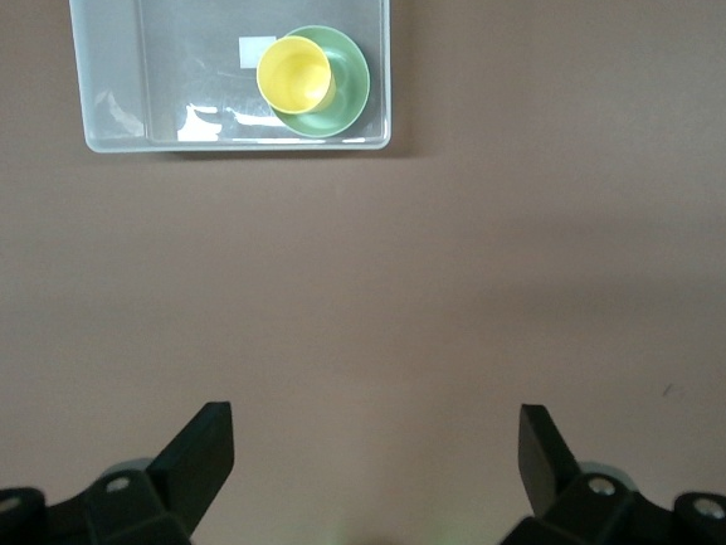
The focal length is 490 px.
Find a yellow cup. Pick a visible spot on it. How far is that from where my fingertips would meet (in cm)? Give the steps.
Where the fingertips would meet: at (376, 434), depth ≈ 16.4 cm
Yellow cup: at (295, 73), depth ≈ 51.3 cm
Ahead = object depth − fingertip depth = 51.3 − 16.4 = 34.9 cm
Right of the fingertips ≈ -10.7 cm
Down from the fingertips ≈ -24.8 cm
Total distance = √(ahead² + right² + down²) = √(34.9² + (-10.7)² + (-24.8)²) = 44.1 cm
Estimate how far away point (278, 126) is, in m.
0.590
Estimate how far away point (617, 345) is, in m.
0.621
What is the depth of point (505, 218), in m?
0.599
